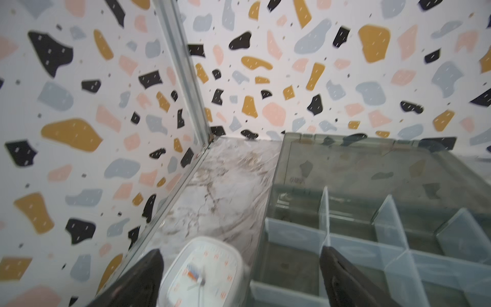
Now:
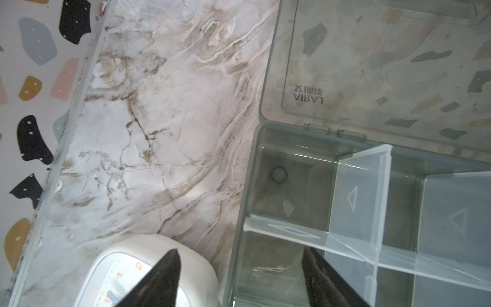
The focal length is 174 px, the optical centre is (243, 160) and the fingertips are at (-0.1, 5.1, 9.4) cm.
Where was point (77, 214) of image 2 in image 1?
[168, 239]
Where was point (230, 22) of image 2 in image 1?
[259, 157]
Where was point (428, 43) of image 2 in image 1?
[360, 163]
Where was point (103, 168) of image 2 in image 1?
[188, 215]
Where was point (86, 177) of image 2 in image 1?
[178, 219]
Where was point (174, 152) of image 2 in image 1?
[227, 208]
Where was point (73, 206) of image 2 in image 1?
[167, 234]
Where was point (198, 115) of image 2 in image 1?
[241, 192]
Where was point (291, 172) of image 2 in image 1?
[293, 219]
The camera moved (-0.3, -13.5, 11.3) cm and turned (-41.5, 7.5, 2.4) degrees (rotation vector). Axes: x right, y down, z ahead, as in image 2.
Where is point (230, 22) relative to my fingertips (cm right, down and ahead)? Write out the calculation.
Same point in image 1: (259, 157)
Lens distortion: small, but non-square pixels can throw off triangulation
Estimated depth ≈ 18.4 cm
Right of the camera ≈ -1.3 cm
Down from the camera ≈ -13.6 cm
From the fingertips = (right, down, depth) − fingertips = (-1.3, -13.6, 18.4) − (-0.1, 5.1, 9.4) = (-1.2, -18.7, 9.0) cm
Between the fingers? no
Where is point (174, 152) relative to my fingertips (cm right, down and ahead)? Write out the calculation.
Same point in image 1: (227, 208)
Lens distortion: small, but non-square pixels can throw off triangulation
Estimated depth ≈ 16.9 cm
Right of the camera = (x − centre x) × depth ÷ focal length = (174 − 243) × 16.9 ÷ 174 = -6.7 cm
Down from the camera = (y − centre y) × depth ÷ focal length = (152 − 160) × 16.9 ÷ 174 = -0.8 cm
From the fingertips = (right, down, depth) − fingertips = (-6.7, -0.8, 16.9) − (-0.1, 5.1, 9.4) = (-6.6, -5.9, 7.5) cm
Between the fingers? no
